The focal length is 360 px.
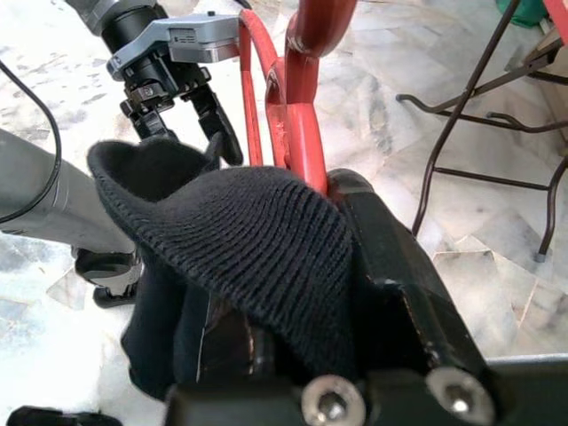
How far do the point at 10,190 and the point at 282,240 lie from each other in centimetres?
32.0

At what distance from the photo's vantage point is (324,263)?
6.1cm

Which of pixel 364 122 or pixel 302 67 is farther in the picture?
pixel 364 122

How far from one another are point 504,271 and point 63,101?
142.0cm

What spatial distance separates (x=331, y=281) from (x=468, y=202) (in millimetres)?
1277

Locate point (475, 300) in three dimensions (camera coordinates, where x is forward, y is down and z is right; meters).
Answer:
(1.026, 0.269, 0.553)

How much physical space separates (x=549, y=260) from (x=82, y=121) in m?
1.510

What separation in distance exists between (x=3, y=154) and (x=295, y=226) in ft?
1.036

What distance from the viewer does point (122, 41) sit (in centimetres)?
27.0

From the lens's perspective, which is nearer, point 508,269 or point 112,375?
point 112,375

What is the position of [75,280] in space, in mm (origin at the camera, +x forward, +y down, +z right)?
(850, 176, -499)

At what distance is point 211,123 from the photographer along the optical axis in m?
0.315

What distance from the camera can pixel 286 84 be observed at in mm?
82

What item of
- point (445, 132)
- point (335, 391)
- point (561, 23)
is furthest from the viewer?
point (445, 132)

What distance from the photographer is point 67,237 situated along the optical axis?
15.09 inches

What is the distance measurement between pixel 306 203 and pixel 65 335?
3.050 feet

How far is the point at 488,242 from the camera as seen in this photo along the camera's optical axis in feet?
3.695

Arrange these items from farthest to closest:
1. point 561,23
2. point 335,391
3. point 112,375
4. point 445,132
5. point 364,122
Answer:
point 364,122, point 445,132, point 112,375, point 561,23, point 335,391

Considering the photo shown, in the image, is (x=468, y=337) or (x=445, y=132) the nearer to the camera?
(x=468, y=337)

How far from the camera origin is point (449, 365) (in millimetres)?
62

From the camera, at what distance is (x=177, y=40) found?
9.43 inches

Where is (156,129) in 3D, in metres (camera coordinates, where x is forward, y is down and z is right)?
(0.286, -0.063, -0.102)

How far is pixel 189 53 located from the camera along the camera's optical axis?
0.241m
